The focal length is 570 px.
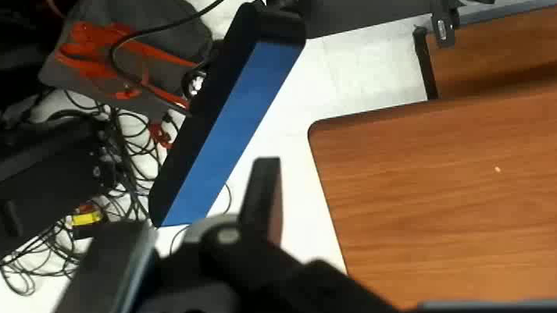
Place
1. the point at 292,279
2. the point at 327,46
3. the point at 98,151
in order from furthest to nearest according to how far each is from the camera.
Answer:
1. the point at 98,151
2. the point at 327,46
3. the point at 292,279

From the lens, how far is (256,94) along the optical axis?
1.098 feet

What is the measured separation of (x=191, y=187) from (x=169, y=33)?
3.419 feet

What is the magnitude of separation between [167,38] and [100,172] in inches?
18.01

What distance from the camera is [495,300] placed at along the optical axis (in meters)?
0.63

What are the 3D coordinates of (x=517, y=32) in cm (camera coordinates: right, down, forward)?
(33.9, -17.6, 77.3)

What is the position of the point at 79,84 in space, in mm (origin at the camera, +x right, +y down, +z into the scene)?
(-440, -163, 1325)

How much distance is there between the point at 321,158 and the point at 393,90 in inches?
31.21

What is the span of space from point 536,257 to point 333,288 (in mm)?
575

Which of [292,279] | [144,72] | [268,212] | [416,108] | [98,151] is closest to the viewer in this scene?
[292,279]

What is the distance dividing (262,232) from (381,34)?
1.26 metres

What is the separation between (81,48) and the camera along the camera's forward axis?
1.27 meters

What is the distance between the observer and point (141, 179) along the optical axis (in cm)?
169.5

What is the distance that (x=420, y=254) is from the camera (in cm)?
64.0

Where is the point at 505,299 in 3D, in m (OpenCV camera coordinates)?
(0.251, 0.159, 0.626)

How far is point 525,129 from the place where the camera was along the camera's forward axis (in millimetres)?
544

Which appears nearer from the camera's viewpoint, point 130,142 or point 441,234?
point 441,234

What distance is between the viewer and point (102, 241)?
0.12 metres

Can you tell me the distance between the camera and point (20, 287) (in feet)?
6.66

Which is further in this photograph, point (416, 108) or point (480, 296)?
point (480, 296)

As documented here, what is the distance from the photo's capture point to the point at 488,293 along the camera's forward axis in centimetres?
63.1

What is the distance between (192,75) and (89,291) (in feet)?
4.44

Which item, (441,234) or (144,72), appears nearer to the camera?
(441,234)
